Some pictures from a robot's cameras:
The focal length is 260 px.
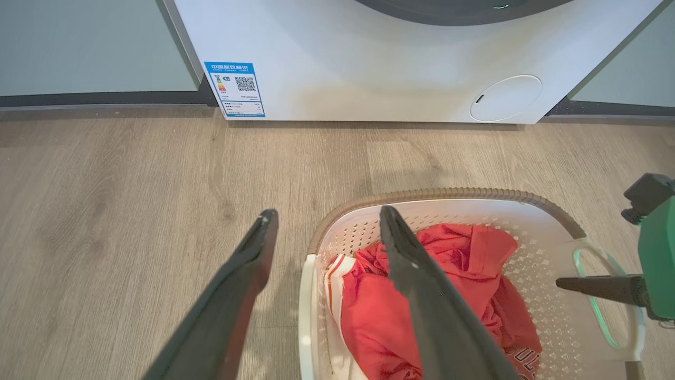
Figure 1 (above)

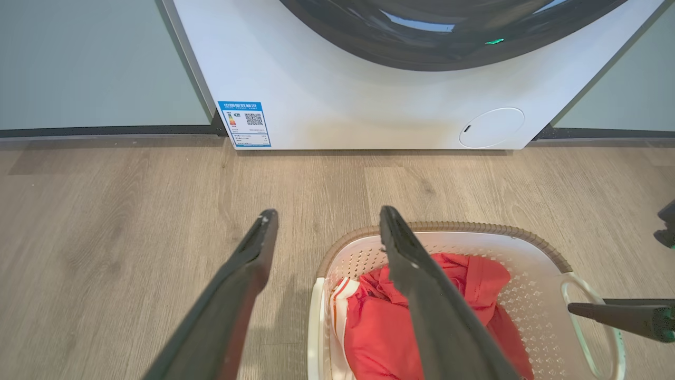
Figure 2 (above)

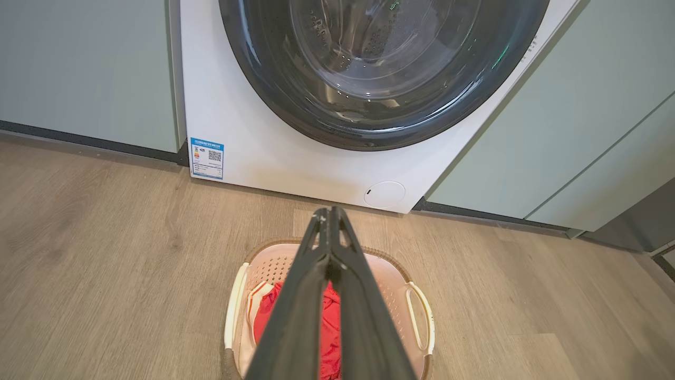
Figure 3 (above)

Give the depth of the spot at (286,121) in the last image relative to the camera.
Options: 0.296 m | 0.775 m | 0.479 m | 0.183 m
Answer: 0.479 m
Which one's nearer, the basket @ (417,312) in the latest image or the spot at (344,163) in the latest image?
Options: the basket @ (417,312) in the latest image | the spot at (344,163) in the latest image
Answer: the basket @ (417,312) in the latest image
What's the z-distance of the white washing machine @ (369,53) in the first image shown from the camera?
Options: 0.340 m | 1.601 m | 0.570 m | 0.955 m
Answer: 0.340 m
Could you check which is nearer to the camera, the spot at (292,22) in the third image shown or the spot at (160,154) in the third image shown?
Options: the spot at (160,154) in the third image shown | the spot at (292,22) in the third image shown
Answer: the spot at (292,22) in the third image shown
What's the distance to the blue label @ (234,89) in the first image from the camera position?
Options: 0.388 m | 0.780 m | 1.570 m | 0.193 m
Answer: 0.388 m
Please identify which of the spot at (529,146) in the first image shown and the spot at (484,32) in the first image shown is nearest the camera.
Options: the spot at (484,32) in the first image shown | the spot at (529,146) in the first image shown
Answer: the spot at (484,32) in the first image shown
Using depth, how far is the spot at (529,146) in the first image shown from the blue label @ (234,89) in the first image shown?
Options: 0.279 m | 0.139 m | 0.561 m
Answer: 0.561 m
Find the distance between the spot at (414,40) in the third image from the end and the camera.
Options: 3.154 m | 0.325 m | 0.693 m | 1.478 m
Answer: 0.325 m
